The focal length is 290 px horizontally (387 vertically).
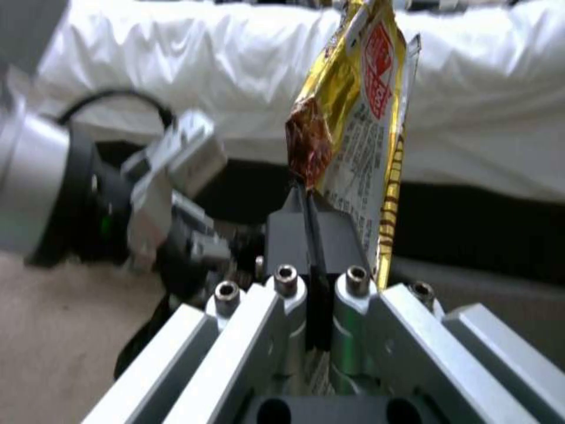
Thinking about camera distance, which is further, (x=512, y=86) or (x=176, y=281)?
(x=512, y=86)

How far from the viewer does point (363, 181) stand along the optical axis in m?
0.15

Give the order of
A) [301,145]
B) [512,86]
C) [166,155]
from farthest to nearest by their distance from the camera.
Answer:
[512,86] → [166,155] → [301,145]

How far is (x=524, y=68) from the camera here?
398 mm

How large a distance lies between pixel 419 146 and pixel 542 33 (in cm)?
19.0

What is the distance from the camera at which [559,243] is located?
483 millimetres

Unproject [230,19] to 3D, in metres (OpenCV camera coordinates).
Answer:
(-0.091, -0.260, 0.507)

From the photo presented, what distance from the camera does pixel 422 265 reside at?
0.54 metres

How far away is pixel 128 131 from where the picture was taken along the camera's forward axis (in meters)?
0.56

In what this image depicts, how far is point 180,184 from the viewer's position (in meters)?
0.18

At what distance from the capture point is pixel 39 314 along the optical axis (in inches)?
24.55

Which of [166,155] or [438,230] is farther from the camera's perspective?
[438,230]

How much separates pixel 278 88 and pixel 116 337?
0.49m

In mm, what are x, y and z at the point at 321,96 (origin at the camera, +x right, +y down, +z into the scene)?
(19, -42, 138)

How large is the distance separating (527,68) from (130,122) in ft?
2.17

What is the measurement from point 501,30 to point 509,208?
21.9cm

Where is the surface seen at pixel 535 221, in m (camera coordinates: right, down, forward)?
(0.437, 0.010, 0.481)

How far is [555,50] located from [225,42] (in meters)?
0.49

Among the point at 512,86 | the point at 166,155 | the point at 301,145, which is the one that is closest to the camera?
the point at 301,145

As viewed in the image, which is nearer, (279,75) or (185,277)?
(185,277)

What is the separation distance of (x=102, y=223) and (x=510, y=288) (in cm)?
63.4

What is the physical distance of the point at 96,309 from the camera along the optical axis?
0.64 metres

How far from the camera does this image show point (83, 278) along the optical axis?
73.2cm
